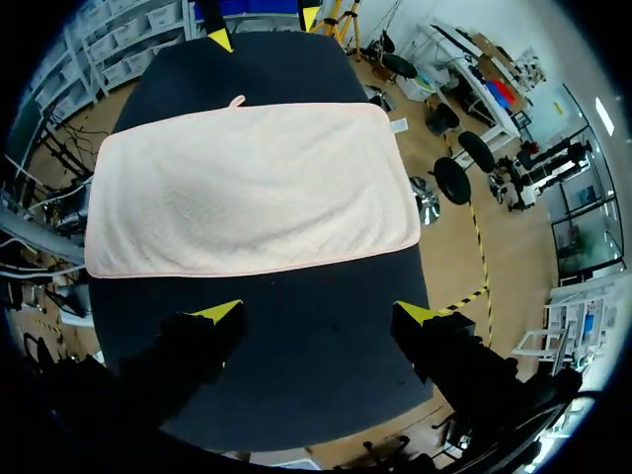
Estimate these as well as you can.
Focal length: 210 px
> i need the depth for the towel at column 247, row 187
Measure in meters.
0.33
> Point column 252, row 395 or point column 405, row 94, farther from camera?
point column 405, row 94
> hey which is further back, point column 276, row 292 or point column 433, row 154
point column 433, row 154
